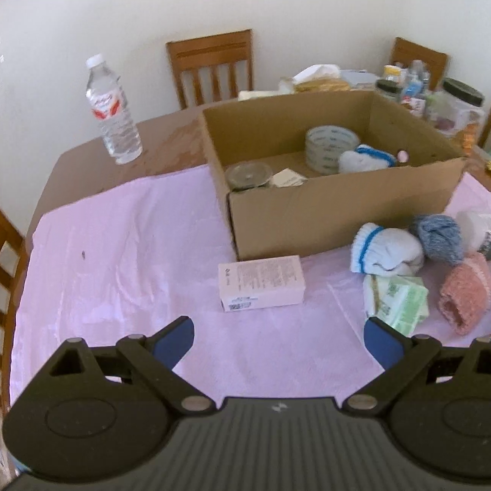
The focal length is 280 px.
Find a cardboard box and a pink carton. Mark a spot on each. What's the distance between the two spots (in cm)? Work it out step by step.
Cardboard box: at (339, 210), depth: about 25.7 cm
Pink carton: at (262, 282), depth: about 25.0 cm
Difference across the image: about 9.7 cm
Depth difference = 25.7 - 25.0 = 0.7 cm
Total distance = sqrt(difference across the image^2 + depth difference^2) = sqrt(9.7^2 + 0.7^2) = 9.7 cm
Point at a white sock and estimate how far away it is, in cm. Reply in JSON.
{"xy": [362, 161], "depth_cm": 35.2}
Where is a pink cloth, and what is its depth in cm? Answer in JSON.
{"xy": [112, 244], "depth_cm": 31.4}
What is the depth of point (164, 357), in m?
0.108
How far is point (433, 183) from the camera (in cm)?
27.4
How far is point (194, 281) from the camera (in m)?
0.282
